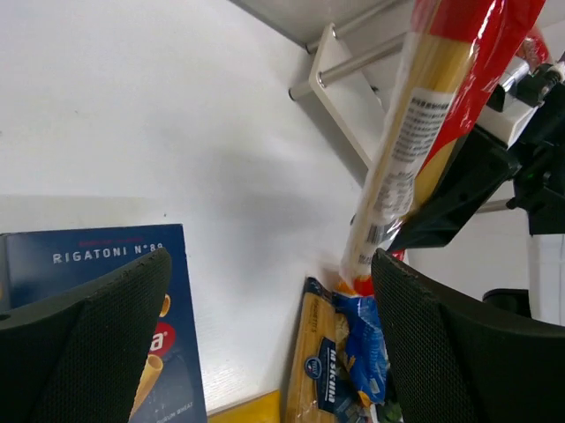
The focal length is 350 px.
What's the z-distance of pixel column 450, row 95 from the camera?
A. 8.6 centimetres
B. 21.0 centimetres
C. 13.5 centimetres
B.
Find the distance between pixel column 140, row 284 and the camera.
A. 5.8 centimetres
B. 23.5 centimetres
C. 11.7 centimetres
C.
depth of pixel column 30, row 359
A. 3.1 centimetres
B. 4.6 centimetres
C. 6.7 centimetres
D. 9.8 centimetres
C.
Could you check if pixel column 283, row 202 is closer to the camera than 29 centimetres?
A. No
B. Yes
A.
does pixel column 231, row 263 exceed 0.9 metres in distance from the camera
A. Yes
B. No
B.
